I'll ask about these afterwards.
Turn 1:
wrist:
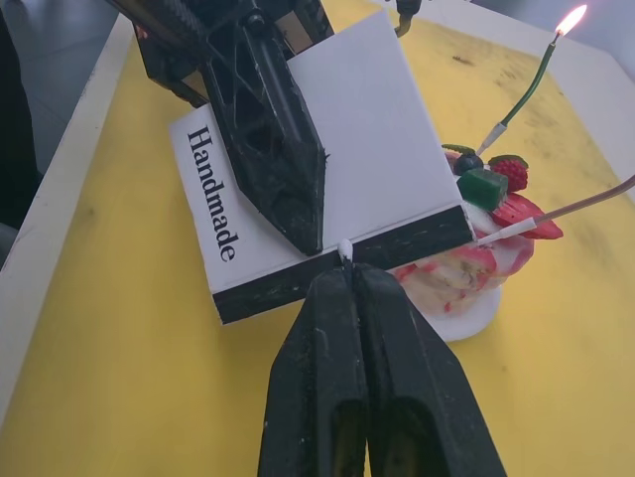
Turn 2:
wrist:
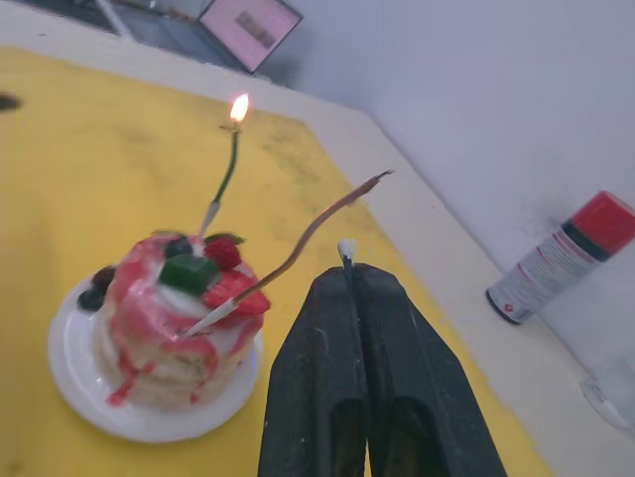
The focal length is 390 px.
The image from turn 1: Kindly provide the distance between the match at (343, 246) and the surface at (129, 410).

approximately 12.5 cm

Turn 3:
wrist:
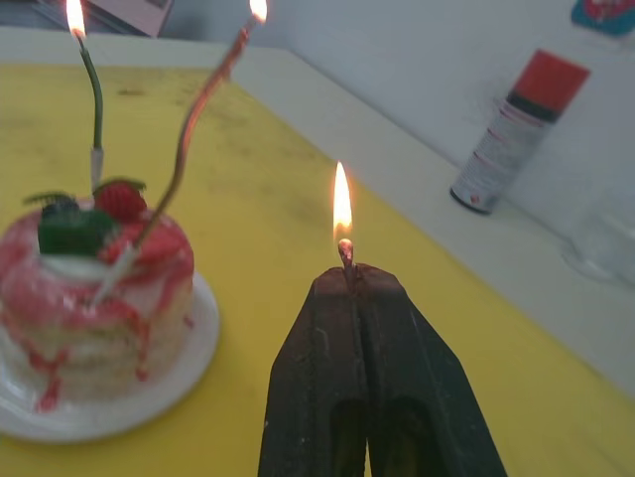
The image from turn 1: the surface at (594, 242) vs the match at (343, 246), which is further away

the surface at (594, 242)

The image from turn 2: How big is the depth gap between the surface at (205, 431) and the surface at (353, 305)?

approximately 12.9 cm

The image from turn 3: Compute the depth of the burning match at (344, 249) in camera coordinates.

approximately 10.9 cm

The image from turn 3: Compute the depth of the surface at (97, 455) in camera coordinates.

approximately 16.3 cm

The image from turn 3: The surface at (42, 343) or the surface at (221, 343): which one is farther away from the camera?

the surface at (221, 343)

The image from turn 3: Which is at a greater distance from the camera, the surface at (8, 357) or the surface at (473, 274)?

the surface at (473, 274)

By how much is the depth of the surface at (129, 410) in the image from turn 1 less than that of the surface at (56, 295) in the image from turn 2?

6.5 cm

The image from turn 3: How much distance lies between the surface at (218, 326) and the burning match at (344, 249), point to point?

approximately 14.0 cm

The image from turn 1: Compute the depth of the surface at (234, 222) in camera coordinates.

approximately 11.9 cm

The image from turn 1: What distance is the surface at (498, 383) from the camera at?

approximately 23.2 cm

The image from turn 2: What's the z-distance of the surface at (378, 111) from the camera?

approximately 86.9 cm

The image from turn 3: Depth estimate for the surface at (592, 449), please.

approximately 25.9 cm

